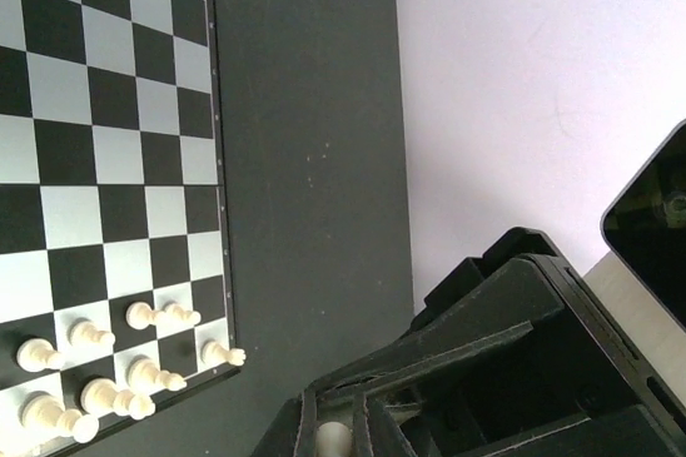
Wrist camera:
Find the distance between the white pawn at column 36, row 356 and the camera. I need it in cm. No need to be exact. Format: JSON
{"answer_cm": 23}
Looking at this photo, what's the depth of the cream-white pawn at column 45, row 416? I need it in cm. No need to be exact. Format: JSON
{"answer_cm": 23}
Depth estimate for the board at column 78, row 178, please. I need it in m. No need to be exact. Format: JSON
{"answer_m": 0.26}
